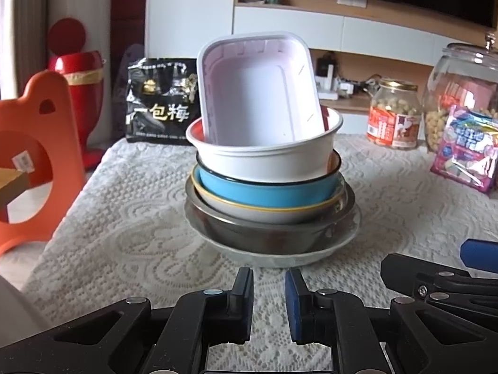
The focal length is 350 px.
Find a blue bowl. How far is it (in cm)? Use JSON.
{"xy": [311, 191], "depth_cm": 29.9}
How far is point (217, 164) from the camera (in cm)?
30.1
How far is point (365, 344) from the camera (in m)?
0.071
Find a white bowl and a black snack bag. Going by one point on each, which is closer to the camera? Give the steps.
White bowl: at (298, 161), depth ≈ 28.4 cm
Black snack bag: at (161, 91), depth ≈ 61.5 cm
Compare the depths: 28.4 < 61.5
Closer: white bowl
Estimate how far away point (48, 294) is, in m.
0.262
